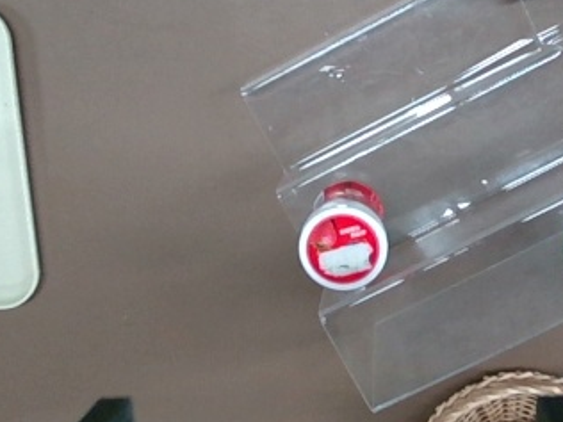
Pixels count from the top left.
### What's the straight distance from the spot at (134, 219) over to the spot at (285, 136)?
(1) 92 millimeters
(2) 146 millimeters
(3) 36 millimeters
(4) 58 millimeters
2

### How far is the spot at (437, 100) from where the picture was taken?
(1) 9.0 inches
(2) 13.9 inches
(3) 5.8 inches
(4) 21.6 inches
4

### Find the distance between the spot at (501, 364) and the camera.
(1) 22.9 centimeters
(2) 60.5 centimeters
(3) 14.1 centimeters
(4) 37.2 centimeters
2

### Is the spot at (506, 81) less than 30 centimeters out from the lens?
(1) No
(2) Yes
1

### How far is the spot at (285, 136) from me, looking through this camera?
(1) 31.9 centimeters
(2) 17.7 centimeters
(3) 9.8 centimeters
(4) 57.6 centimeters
4

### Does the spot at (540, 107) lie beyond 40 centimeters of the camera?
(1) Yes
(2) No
1

